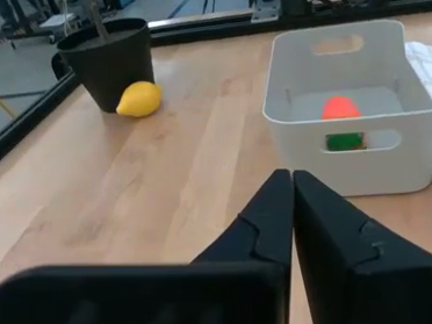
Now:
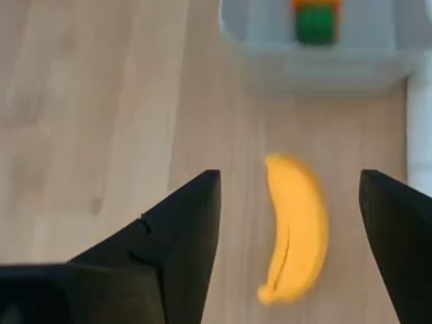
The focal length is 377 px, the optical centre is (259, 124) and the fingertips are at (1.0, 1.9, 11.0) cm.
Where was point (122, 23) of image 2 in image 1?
[183, 166]
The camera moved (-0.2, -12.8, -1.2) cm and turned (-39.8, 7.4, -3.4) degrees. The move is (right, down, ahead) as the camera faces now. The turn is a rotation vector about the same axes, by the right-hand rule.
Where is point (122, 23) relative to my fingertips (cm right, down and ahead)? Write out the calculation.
Same point in image 1: (183, 166)
Lens distortion: small
Corrected for the turn = (183, 166) rotated by (39.8, -7.4, 3.4) degrees = (114, -138)
Shift in y = -138 - 23 = -161 px
Pixels from centre = -138 - 124 = -262 px
Depth = (focal length · move down - pixels from centre · move ahead) / shift = (377 · (-12.8) - (-262) · (-1.2)) / (-161) = (-4825.6 - 314.4) / (-161) = -5140 / (-161) = 31.9 cm
Right of the camera = (x - centre x) · depth / focal length = (122 - 259) · 31.9 / 377 = -11.6 cm
Down from the camera = (y - centre y) · depth / focal length = (23 - 124) · 31.9 / 377 = -8.5 cm
Offset = (right, down, depth) - fingertips = (-11.6, -8.5, 31.9) - (1.0, 1.9, 11.0) = (-12.6, -10.4, 20.9) cm
Between the fingers? no
